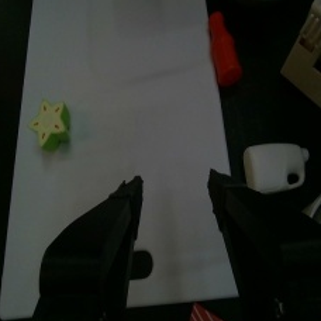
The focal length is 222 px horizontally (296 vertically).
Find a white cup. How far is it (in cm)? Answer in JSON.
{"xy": [273, 161], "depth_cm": 24.0}
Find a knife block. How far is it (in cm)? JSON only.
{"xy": [320, 55], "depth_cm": 24.6}
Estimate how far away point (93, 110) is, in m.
0.304
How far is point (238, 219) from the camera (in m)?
0.089
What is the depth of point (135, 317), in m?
0.229
